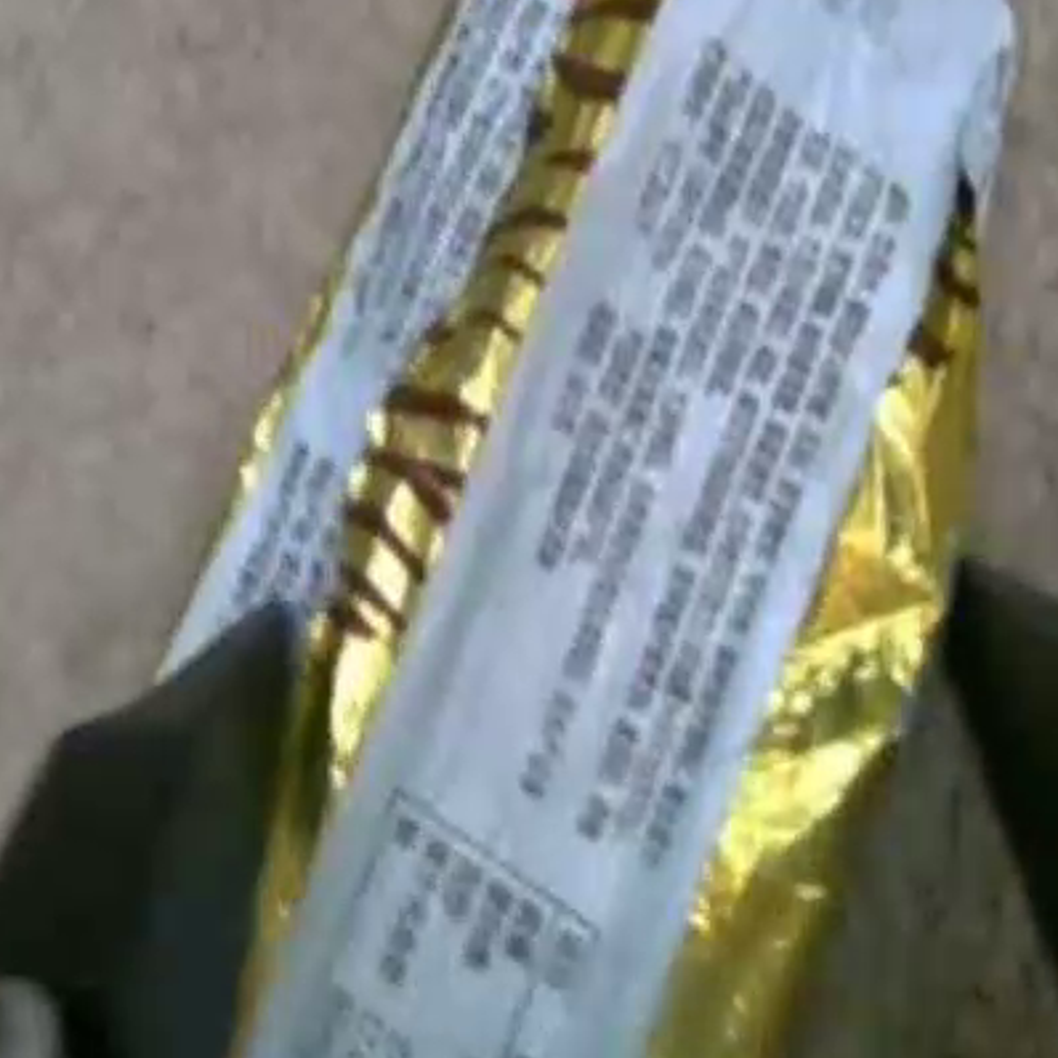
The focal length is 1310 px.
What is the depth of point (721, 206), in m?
0.130
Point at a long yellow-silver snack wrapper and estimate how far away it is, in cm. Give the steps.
Location: (647, 519)
Edges: (255, 457), (907, 697)
Span in pixels = √((907 − 255)² + (697 − 457)²) = 695 px
Physical span ≈ 6.8 cm
Distance from the camera = focal length × physical span ÷ span in pixels = 1310 × 6.8 ÷ 695 = 12.8 cm
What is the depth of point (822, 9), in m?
0.132
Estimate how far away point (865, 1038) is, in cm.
12.7
